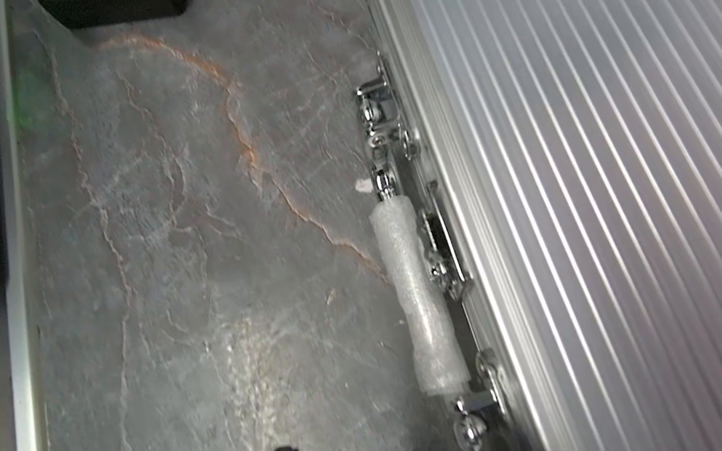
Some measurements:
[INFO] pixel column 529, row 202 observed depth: 119 mm
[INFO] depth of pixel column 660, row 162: 118 mm
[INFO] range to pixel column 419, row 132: 132 mm
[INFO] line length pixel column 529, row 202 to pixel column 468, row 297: 32 mm
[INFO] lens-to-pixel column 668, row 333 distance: 106 mm
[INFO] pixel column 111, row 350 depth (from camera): 179 mm
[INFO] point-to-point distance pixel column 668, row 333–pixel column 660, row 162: 45 mm
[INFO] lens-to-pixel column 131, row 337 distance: 179 mm
